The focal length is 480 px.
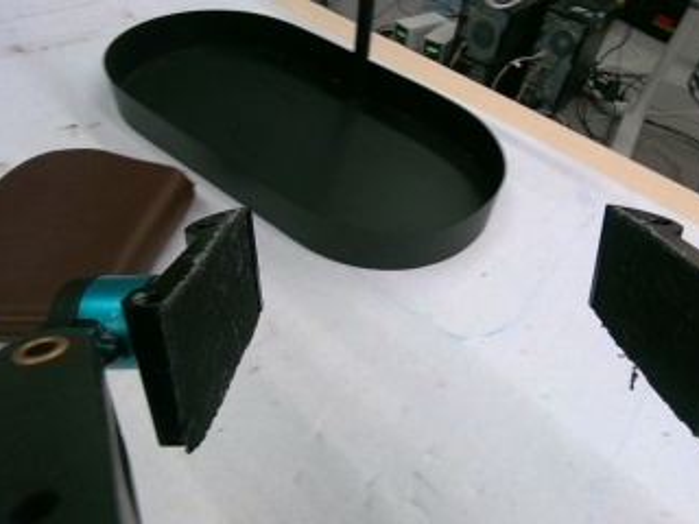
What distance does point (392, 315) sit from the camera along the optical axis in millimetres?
243

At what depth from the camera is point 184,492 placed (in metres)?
0.183

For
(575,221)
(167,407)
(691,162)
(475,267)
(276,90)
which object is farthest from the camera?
(691,162)

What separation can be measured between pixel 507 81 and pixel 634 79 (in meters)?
0.643

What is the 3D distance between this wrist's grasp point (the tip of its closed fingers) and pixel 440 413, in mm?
118

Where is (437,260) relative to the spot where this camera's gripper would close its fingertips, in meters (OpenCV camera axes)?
(0.032, -0.007, 0.156)

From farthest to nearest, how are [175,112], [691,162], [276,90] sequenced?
[691,162] → [276,90] → [175,112]

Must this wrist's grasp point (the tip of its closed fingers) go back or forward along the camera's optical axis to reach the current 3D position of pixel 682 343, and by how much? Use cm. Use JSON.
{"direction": "back", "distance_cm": 3.7}

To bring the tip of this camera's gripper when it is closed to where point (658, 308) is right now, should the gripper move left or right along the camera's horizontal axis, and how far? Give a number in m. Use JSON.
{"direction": "right", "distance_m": 0.037}

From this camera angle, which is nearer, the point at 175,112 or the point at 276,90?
the point at 175,112

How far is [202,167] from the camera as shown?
0.974ft

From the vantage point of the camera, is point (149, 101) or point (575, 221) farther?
point (149, 101)

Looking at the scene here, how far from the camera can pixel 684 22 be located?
52.60 inches

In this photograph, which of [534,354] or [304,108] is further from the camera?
[304,108]

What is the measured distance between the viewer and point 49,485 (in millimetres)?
49

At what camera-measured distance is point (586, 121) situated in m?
1.671

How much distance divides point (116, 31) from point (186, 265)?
0.432 m

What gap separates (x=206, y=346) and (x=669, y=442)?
222 mm

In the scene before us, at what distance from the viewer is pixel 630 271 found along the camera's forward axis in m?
0.088

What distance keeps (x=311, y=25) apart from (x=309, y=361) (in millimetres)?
373

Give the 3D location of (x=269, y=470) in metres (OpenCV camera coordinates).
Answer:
(-0.031, 0.082, 0.190)

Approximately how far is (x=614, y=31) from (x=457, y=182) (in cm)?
227.0

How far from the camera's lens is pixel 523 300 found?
256 millimetres

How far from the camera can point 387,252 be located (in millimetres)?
252

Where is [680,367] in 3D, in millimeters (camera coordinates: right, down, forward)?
(56, 18, 75)

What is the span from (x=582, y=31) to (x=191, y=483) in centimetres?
167.9

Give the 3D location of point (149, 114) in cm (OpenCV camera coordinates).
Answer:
(-12.2, -9.1, 30.3)
